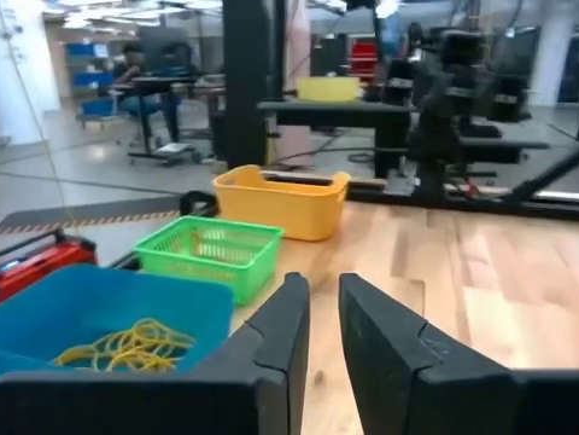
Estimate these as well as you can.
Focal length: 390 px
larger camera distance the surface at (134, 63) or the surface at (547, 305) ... The surface at (134, 63)
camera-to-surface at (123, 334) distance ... 1.2 ft
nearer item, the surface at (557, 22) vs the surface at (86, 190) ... The surface at (86, 190)
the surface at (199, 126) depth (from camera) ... 17.3 ft
